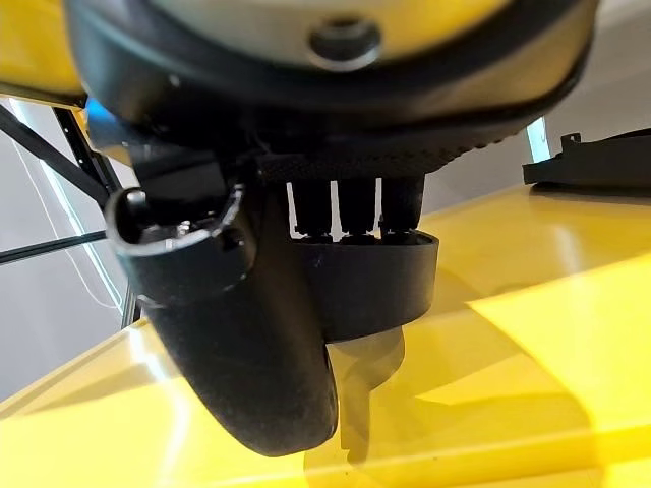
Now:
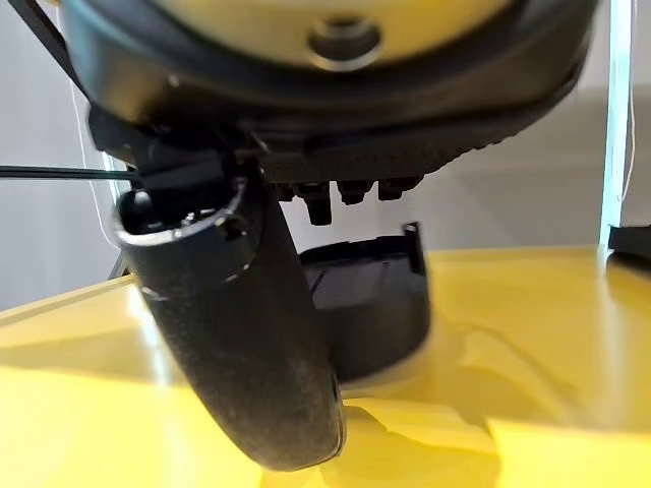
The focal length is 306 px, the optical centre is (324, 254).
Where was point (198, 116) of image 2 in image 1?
on the gripper
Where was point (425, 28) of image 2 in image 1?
on the gripper
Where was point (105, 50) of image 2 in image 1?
on the gripper
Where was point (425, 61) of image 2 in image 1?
on the gripper
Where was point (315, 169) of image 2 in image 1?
on the gripper
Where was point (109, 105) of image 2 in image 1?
on the gripper
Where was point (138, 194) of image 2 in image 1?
on the gripper
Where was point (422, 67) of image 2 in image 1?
on the gripper
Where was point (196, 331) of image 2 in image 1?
on the gripper
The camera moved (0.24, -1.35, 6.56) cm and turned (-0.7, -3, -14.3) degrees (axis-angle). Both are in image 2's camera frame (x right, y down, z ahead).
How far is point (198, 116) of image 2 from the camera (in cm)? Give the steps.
Same point in image 1: it moves with the camera, so can't triangulate
Depth by eye ≈ 4.9 cm
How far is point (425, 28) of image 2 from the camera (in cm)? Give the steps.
Same point in image 1: it moves with the camera, so can't triangulate
Depth by eye ≈ 4.2 cm
